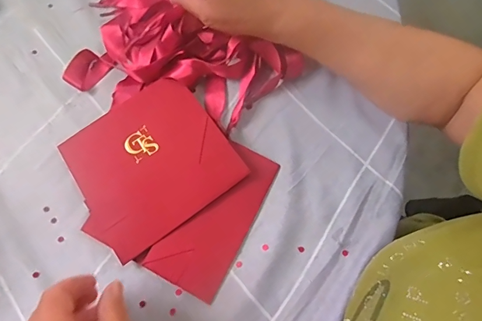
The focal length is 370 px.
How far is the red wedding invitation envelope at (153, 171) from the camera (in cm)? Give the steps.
Edges: (81, 229), (219, 129)
True size: about 16.5 cm
Apparent size = sqrt((219 - 81)^2 + (229 - 129)^2) = 170 px
Distance = focal length * true size / apparent size = 370 * 16.5 / 170 = 35.9 cm
